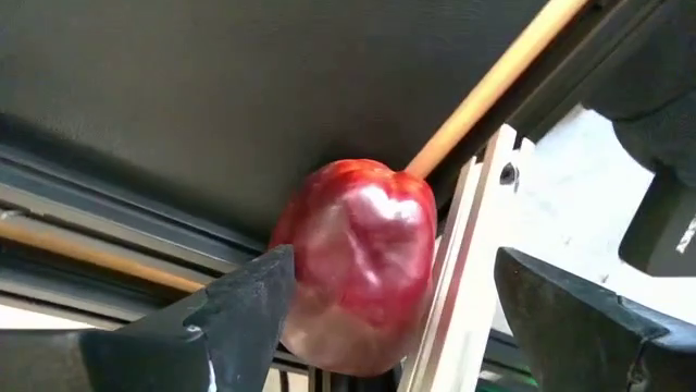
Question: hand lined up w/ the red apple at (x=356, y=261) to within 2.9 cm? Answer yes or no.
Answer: yes

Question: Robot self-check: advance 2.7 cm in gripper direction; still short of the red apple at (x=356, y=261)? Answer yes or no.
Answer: no

